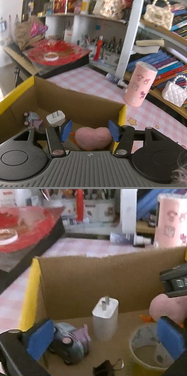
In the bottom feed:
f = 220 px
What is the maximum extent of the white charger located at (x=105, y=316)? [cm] 6.6 centimetres
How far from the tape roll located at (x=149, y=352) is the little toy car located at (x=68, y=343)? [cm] 10.8 centimetres
